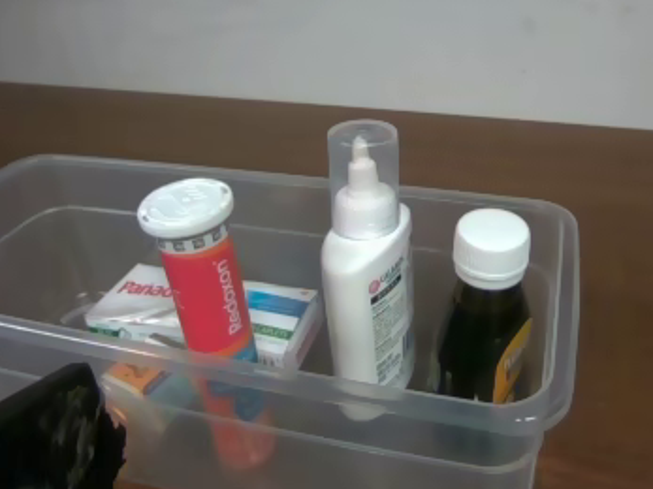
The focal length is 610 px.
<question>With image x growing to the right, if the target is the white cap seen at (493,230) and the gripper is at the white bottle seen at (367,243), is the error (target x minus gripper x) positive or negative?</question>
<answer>positive</answer>
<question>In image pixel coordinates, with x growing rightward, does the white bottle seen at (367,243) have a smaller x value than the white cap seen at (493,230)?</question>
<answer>yes</answer>
